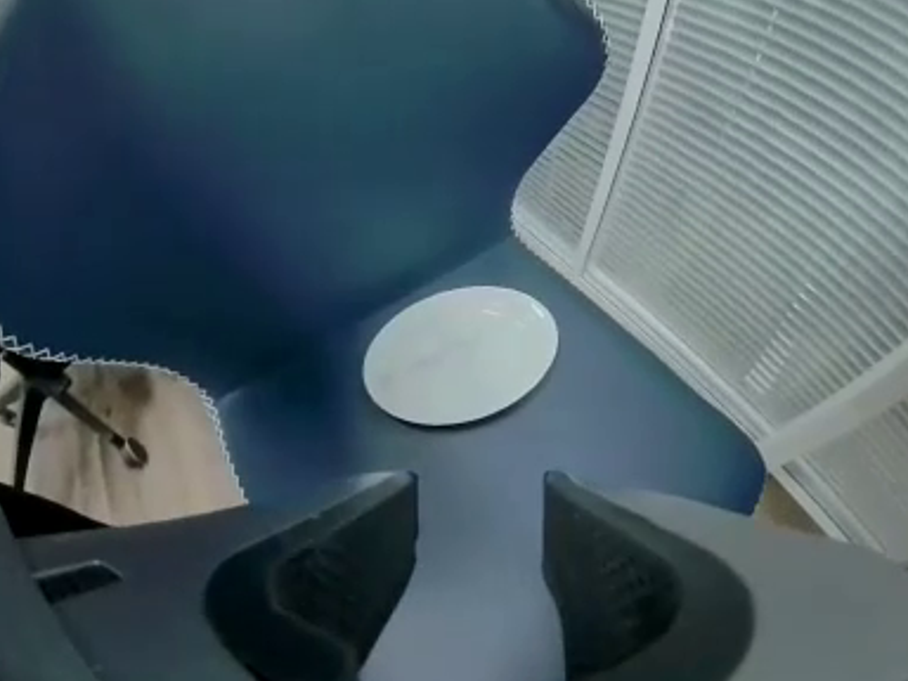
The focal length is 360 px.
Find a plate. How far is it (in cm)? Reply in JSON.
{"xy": [462, 353], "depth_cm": 32.0}
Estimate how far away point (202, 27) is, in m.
0.144
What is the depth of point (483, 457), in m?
0.270
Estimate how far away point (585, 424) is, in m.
0.289
